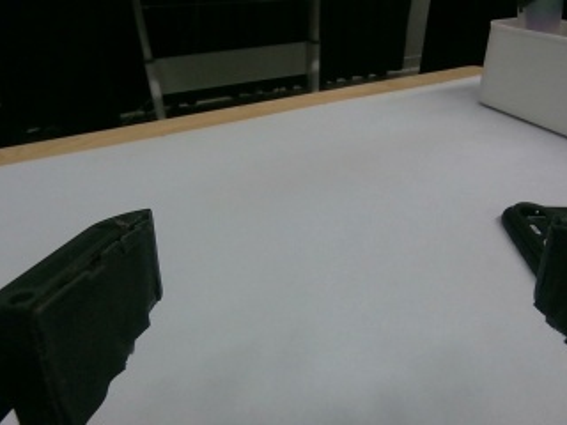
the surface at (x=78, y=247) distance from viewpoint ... 7.2 cm
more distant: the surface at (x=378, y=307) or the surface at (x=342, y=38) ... the surface at (x=342, y=38)
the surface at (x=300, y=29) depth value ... 182.4 cm
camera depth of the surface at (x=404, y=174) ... 33.5 cm
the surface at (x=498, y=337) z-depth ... 19.5 cm
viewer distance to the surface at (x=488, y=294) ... 21.9 cm
